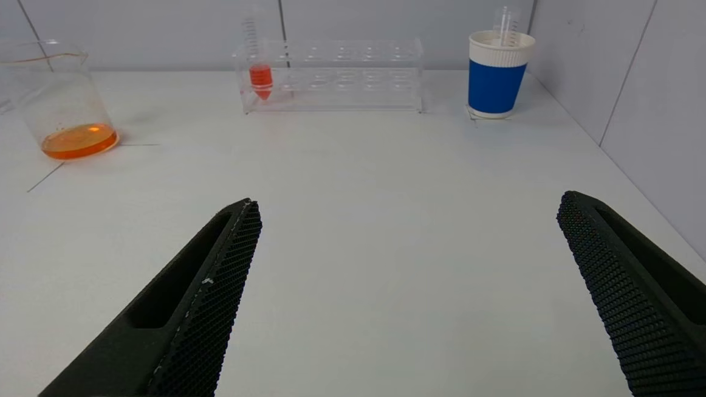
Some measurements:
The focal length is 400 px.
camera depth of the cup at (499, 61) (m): 0.45
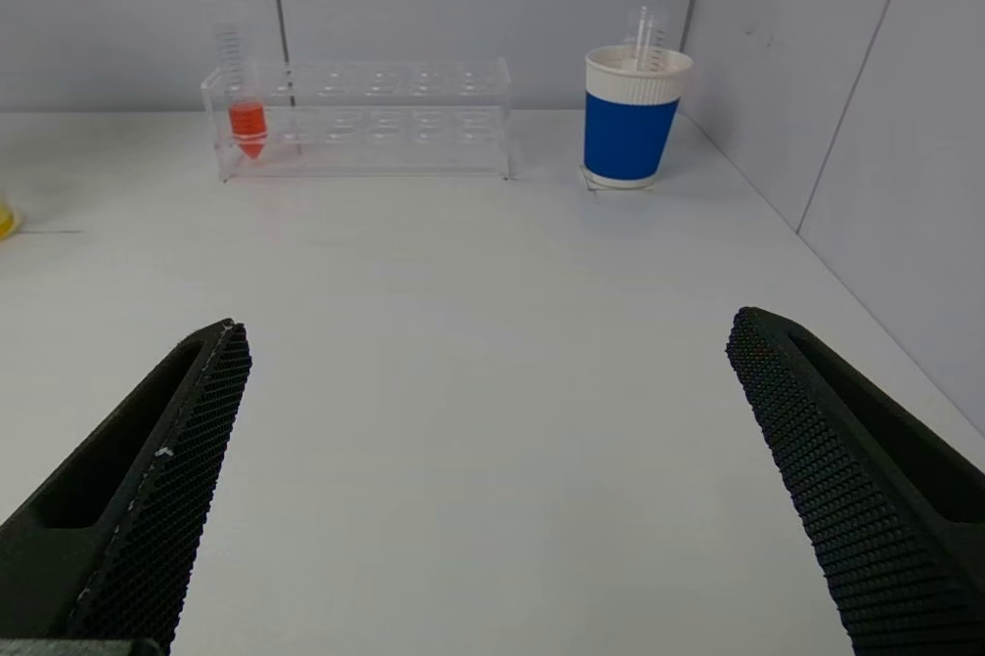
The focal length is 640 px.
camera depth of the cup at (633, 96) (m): 0.45
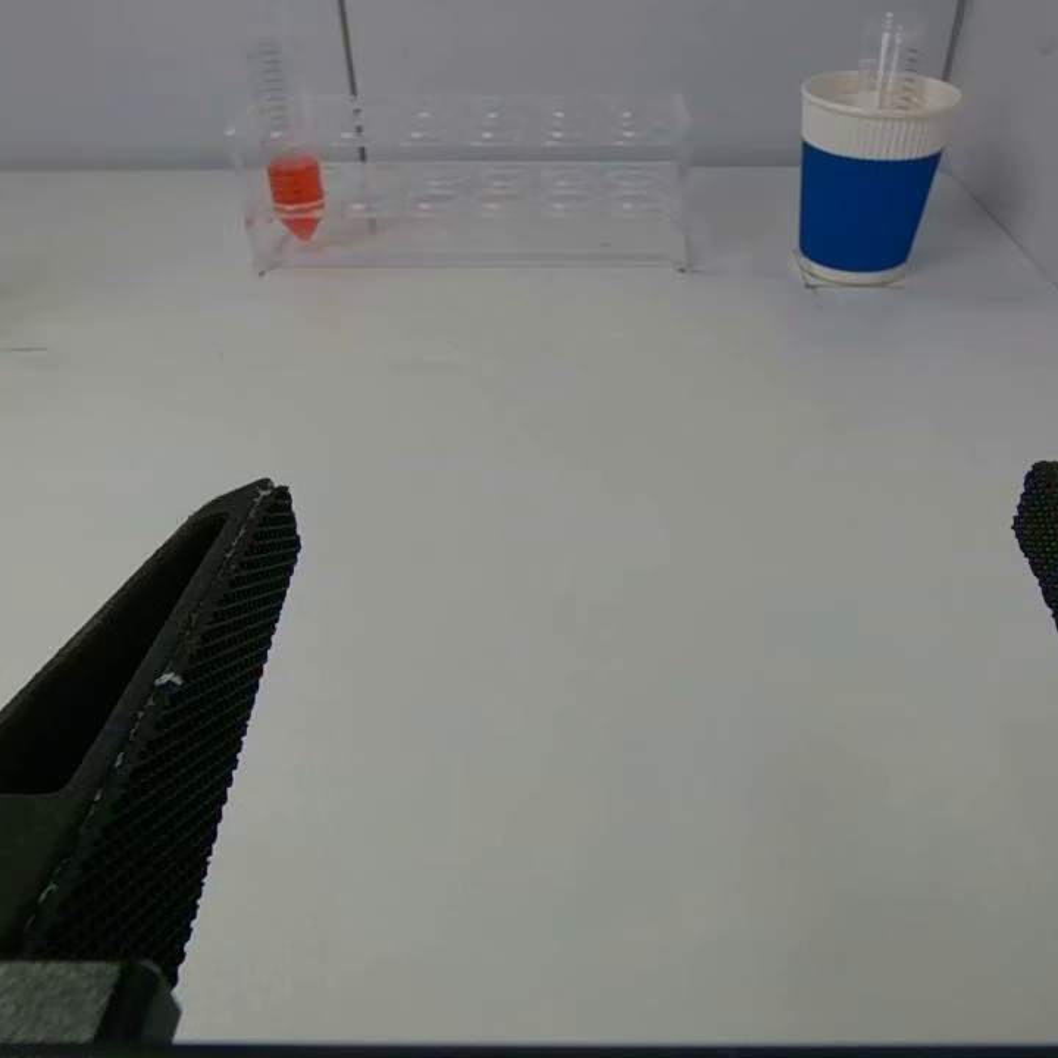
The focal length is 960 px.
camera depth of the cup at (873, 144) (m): 0.45
